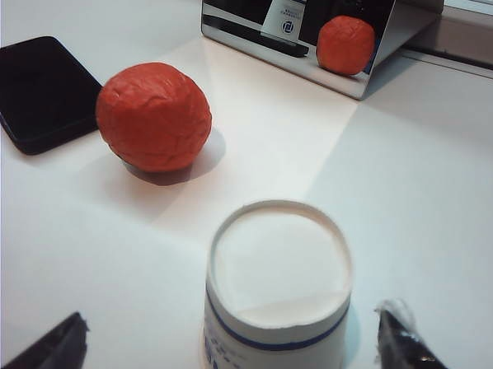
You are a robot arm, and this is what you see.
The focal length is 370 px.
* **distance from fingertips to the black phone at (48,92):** 30.2 cm.
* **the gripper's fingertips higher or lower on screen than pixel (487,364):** Higher.
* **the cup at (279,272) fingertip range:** 3.8 cm.
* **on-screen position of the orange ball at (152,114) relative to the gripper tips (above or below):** Above.
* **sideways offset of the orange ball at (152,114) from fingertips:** Left: 6.4 cm.
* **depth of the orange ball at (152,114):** 22.7 cm.
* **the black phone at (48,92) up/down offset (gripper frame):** Down: 2.9 cm.
